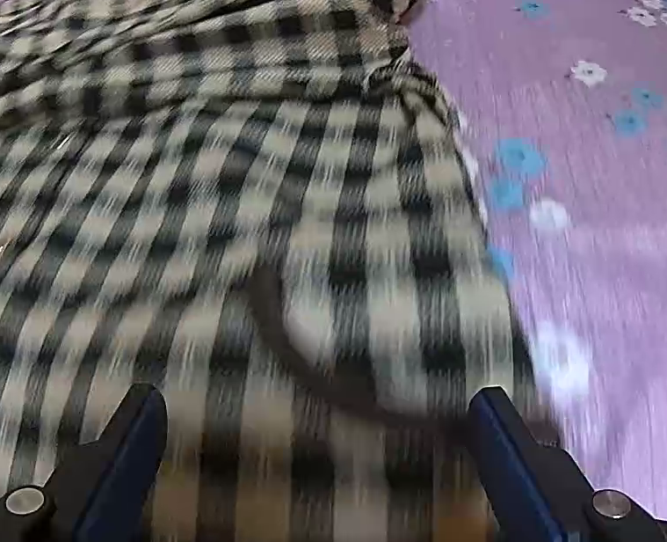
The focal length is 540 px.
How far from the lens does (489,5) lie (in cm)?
33.1

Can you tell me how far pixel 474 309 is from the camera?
152 mm

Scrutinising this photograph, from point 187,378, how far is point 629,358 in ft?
0.473

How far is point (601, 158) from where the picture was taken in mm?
231

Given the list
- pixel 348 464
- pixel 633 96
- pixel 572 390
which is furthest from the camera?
pixel 633 96

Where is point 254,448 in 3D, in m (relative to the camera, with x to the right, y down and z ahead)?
(-0.021, 0.049, 0.142)

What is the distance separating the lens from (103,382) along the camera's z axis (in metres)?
0.158

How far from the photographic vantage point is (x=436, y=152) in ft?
0.726

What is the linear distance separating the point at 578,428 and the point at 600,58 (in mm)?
238

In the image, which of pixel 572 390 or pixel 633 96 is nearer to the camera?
pixel 572 390

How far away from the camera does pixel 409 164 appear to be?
0.730 ft

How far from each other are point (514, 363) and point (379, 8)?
0.212 meters

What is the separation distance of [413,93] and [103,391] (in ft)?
0.647

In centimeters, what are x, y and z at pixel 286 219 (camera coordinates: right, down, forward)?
(-1.7, -1.9, 19.6)

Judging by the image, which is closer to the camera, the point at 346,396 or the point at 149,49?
the point at 346,396

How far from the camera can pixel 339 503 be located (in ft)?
0.438

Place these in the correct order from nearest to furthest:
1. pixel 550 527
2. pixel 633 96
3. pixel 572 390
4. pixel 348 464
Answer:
pixel 550 527 < pixel 348 464 < pixel 572 390 < pixel 633 96

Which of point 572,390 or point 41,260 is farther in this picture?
point 41,260

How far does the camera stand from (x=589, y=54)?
0.287 metres

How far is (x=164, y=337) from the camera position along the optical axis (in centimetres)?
16.5

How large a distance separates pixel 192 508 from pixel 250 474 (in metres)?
0.020

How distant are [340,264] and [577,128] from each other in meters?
0.159

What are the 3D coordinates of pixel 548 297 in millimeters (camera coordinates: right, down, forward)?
(77, 10, 184)
